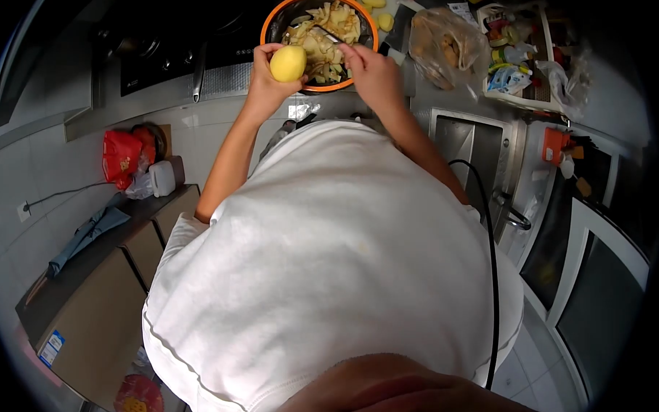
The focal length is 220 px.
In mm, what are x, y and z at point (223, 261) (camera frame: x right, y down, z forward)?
(-110, 60, 211)

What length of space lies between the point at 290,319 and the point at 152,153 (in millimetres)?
1635

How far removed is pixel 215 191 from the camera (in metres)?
0.37

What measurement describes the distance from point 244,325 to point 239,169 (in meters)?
0.28

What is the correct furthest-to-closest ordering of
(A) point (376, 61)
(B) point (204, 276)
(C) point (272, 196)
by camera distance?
(A) point (376, 61), (C) point (272, 196), (B) point (204, 276)

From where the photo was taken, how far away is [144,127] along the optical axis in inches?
42.88

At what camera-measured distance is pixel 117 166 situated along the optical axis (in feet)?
3.07

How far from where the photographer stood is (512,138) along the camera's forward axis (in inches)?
27.47

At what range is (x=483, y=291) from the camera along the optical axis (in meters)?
0.18

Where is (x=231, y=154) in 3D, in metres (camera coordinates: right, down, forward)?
(-0.168, -0.088, 0.353)

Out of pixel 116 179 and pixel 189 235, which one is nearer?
pixel 189 235

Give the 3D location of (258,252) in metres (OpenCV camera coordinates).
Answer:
(-0.073, 0.048, 0.220)

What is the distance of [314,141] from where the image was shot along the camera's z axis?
37.0cm

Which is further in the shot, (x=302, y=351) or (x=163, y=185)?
(x=163, y=185)

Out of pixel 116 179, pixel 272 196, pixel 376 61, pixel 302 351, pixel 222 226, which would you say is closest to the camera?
pixel 302 351

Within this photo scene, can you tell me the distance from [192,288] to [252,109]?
0.925 ft

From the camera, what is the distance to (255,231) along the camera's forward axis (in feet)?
0.77

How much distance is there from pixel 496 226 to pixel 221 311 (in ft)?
3.72

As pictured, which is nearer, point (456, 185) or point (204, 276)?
point (204, 276)

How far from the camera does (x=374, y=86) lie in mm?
310

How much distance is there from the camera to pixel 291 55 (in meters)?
0.28

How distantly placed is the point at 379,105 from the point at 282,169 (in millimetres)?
183

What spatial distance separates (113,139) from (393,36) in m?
1.61
